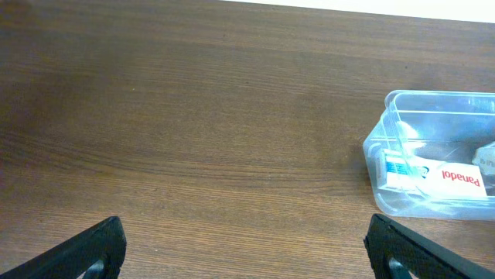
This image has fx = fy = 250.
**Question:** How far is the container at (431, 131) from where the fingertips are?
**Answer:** roughly 38.0 cm

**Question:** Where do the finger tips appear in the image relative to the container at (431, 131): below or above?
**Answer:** below

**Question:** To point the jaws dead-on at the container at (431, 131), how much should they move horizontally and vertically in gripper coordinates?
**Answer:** 26.7 cm right; 7.5 cm down

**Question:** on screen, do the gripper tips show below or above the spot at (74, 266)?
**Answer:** above

